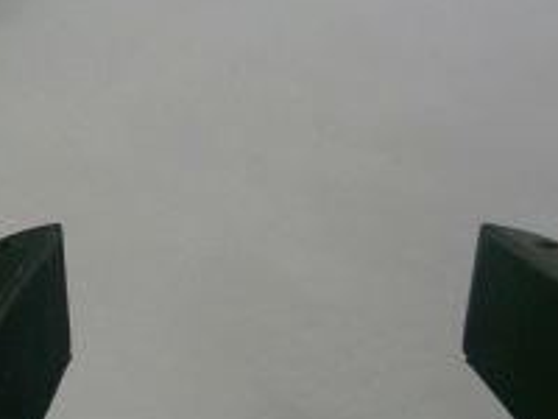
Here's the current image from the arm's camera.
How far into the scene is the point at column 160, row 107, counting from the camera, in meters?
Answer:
0.26 m
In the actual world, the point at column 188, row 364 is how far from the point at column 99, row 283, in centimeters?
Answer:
5 cm
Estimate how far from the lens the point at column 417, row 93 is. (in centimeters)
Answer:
23 cm
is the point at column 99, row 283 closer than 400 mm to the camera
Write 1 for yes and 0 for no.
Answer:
1
